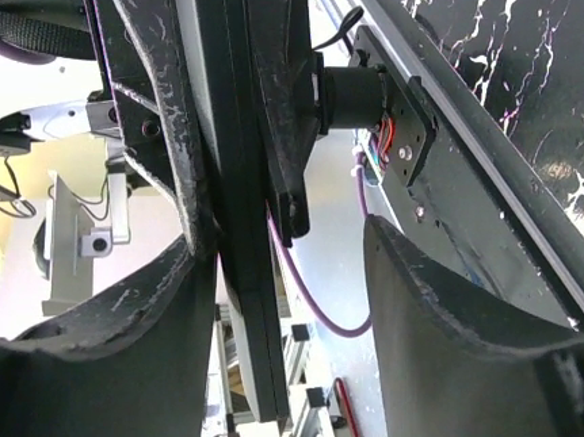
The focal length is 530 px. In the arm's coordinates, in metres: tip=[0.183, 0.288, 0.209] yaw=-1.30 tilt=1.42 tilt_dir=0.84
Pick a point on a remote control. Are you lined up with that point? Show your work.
Remote control: at (224, 31)
Spot straight below the gripper: right of the image
Error right in the image ~ 0.054 m (measured in the arm's xy plane; from this camera angle, the point appears left of the landing spot)
Error up in the image ~ 0.036 m
Image right, in the arm's axes = (cos(yaw), sin(yaw)) = (cos(-1.30), sin(-1.30)) = (0.267, -0.964)
Image up, in the arm's axes = (-sin(yaw), cos(yaw)) = (0.964, 0.267)
Move = error right * image right + error up * image up = 0.054 * (0.267, -0.964) + 0.036 * (0.964, 0.267) = (0.049, -0.042) m
Target = tip + move = (0.183, 0.288) + (0.049, -0.042) = (0.232, 0.246) m
Length of the move = sqrt(0.049**2 + (-0.042)**2) = 0.065 m
Lined up (within 0.02 m)? 0.065 >= 0.02, so no
